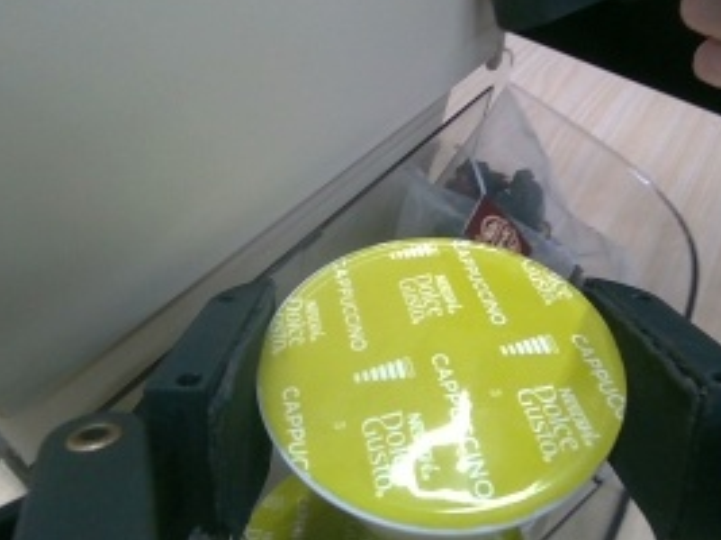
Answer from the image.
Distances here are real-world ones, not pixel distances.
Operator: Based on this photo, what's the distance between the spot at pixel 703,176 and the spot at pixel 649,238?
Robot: 275 millimetres
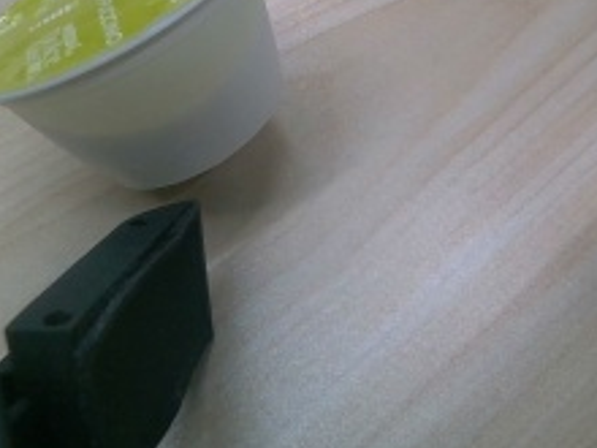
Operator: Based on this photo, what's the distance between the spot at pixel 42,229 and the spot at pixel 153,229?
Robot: 43 millimetres
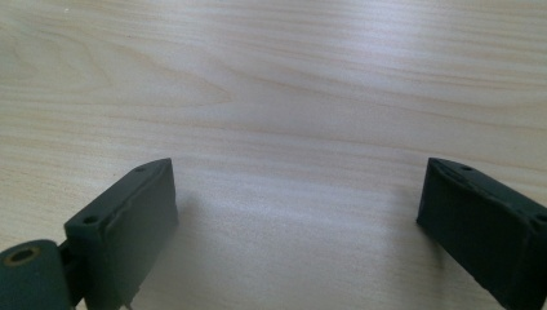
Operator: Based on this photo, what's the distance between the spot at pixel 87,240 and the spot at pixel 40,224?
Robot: 64 millimetres
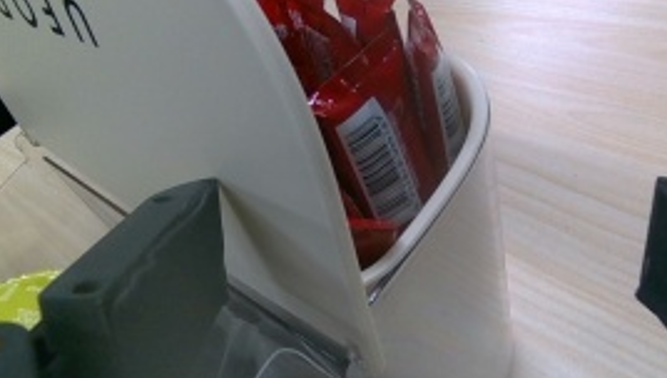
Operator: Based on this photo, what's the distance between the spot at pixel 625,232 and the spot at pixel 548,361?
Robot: 74 millimetres
